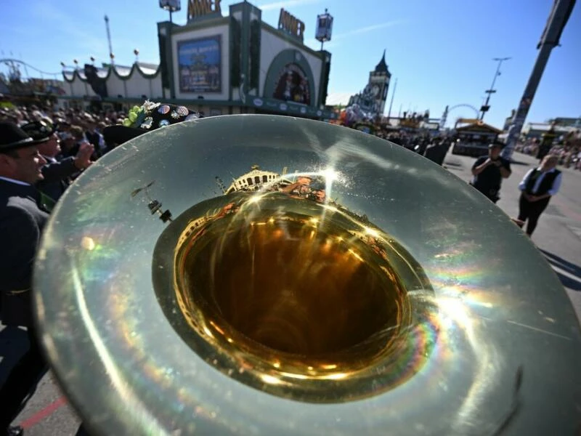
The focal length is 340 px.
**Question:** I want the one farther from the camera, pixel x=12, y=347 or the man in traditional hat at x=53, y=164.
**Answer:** The man in traditional hat at x=53, y=164, I'd say.

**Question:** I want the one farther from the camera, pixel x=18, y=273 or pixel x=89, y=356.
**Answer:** Pixel x=18, y=273, I'd say.

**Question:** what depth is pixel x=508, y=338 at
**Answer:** I'd say 1.94 m.

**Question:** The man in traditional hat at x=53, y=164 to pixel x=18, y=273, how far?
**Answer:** Estimated: 2.19 m.

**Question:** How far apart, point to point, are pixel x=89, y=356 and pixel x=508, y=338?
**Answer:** Around 2.22 m.

